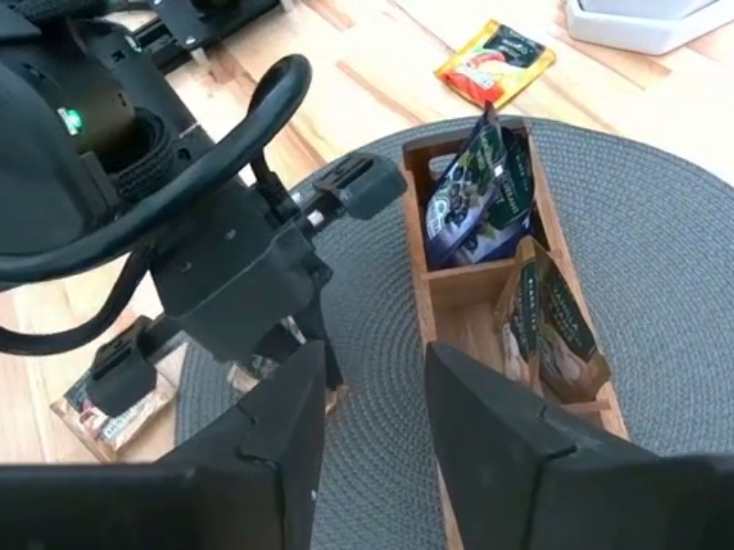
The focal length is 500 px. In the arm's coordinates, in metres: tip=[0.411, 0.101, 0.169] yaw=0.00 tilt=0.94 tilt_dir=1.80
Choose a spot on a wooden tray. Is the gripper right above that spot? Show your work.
Wooden tray: pixel (456, 292)
Going straight down, the gripper lands at: (454, 483)
Gap right in the image ≈ 0.015 m
Gap up in the image ≈ 0.093 m
Image right, in the arm's axes = (cos(yaw), sin(yaw)) = (cos(0.00), sin(0.00)) = (1.000, 0.000)
Image up, in the arm's axes = (-sin(yaw), cos(yaw)) = (0.000, 1.000)
Move = gap right × image right + gap up × image up = 0.015 × (1.000, 0.000) + 0.093 × (0.000, 1.000) = (0.015, 0.093) m
New position = tip + move = (0.411, 0.101) + (0.015, 0.093) = (0.426, 0.194) m
Distance to move = √(0.015² + 0.093²) = 0.094 m
Lined up (within 0.02 m)? 0.094 ≥ 0.02, so no
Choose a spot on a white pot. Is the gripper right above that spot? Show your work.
White pot: pixel (644, 35)
Going straight down, the gripper lands at: (454, 483)
Gap right in the image ≈ 0.170 m
Gap up in the image ≈ 0.288 m
Image right, in the arm's axes = (cos(yaw), sin(yaw)) = (cos(0.00), sin(0.00)) = (1.000, 0.000)
Image up, in the arm's axes = (-sin(yaw), cos(yaw)) = (0.000, 1.000)
Move = gap right × image right + gap up × image up = 0.170 × (1.000, 0.000) + 0.288 × (0.000, 1.000) = (0.170, 0.288) m
New position = tip + move = (0.411, 0.101) + (0.170, 0.288) = (0.581, 0.389) m
Distance to move = √(0.170² + 0.288²) = 0.334 m
Lined up (within 0.02 m)? 0.334 ≥ 0.02, so no
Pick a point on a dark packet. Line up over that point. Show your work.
Dark packet: pixel (467, 190)
Going straight down, the gripper lands at: (454, 483)
Gap right in the image ≈ 0.029 m
Gap up in the image ≈ 0.133 m
Image right, in the arm's axes = (cos(yaw), sin(yaw)) = (cos(0.00), sin(0.00)) = (1.000, 0.000)
Image up, in the arm's axes = (-sin(yaw), cos(yaw)) = (0.000, 1.000)
Move = gap right × image right + gap up × image up = 0.029 × (1.000, 0.000) + 0.133 × (0.000, 1.000) = (0.029, 0.133) m
New position = tip + move = (0.411, 0.101) + (0.029, 0.133) = (0.440, 0.234) m
Distance to move = √(0.029² + 0.133²) = 0.136 m
Already lined up (within 0.02 m)? 0.136 ≥ 0.02, so no
